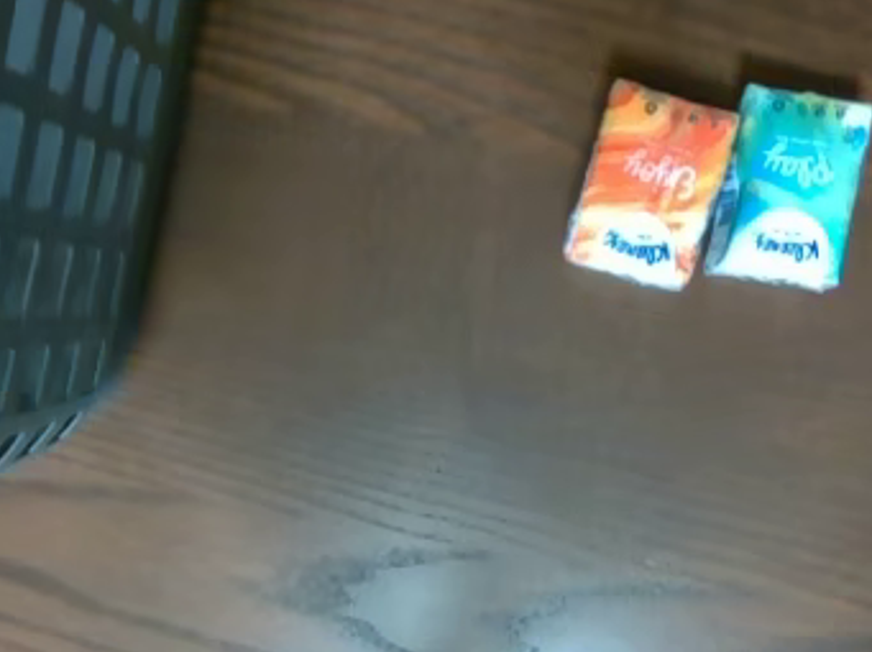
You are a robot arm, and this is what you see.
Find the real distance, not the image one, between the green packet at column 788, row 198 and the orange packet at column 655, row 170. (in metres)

0.054 metres

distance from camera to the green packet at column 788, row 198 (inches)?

12.9 inches

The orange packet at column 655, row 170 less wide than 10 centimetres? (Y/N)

Y

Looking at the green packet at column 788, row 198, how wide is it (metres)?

0.050 metres

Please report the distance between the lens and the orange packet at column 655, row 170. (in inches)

13.2 inches

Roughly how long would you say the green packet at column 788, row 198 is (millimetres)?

73 millimetres

